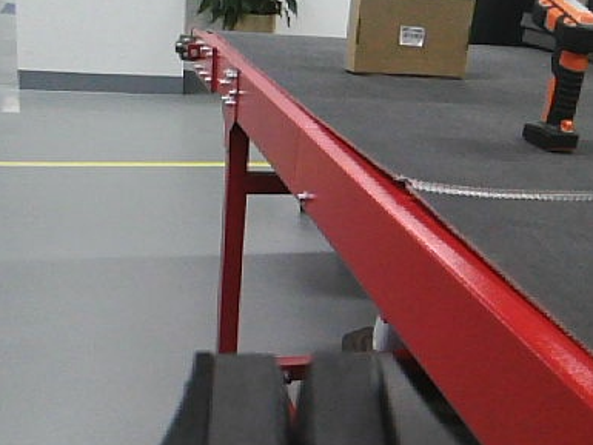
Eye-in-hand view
Prompt: Which is more close to camera, the brown cardboard package at pixel 410,34 or the red-framed table at pixel 416,273?
Response: the red-framed table

Prompt: Which is more close to camera, the point at 151,230 or the point at 53,387?
Response: the point at 53,387

Prompt: Which is more close to camera, the point at 348,359 or the point at 23,376?
Response: the point at 348,359

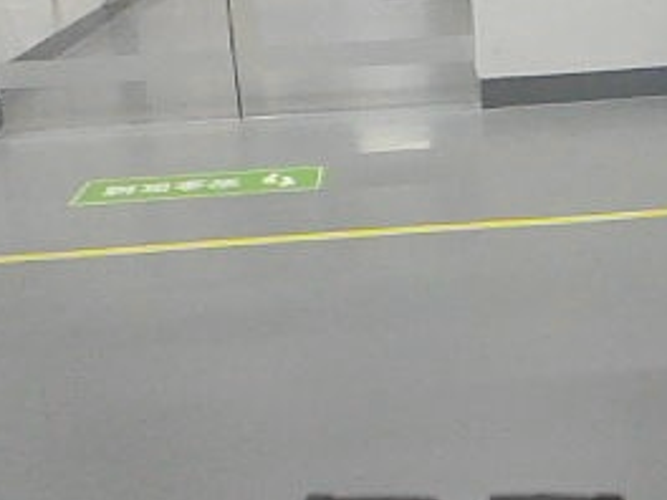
Prompt: Which is more close to camera, the point at 438,273 or the point at 289,481?
Response: the point at 289,481

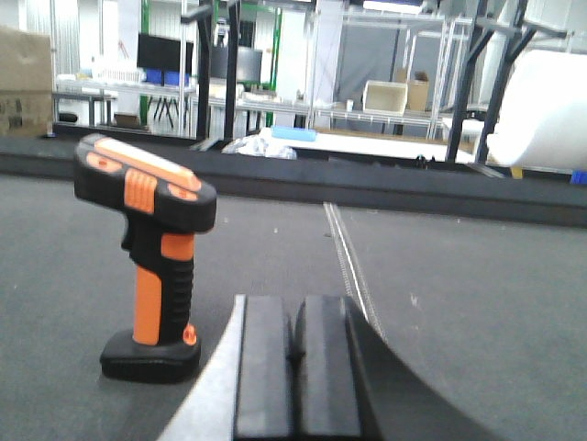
Prompt: Which is more close to camera, the scanner at pixel 151,266 or the point at 86,218?
Response: the scanner at pixel 151,266

